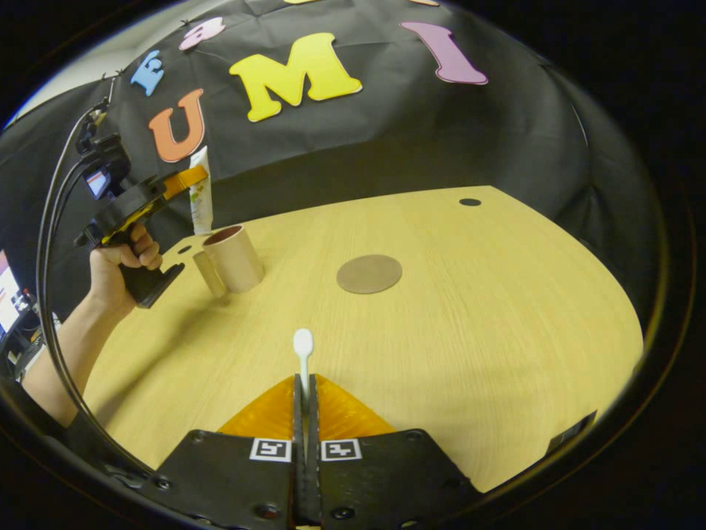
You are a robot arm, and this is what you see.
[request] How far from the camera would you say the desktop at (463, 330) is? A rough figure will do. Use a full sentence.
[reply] The camera is separated from the desktop at (463, 330) by 9 inches.
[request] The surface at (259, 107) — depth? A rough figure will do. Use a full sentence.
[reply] From where the picture was taken, the surface at (259, 107) is about 21 inches away.
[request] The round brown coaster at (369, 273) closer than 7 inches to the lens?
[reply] no
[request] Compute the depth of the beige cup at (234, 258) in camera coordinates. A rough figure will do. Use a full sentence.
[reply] Looking through the camera, the beige cup at (234, 258) is about 13 inches away.
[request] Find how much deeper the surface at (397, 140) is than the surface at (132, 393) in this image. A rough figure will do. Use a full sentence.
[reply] From the viewpoint, the surface at (397, 140) is farther than the surface at (132, 393) by approximately 15 inches.
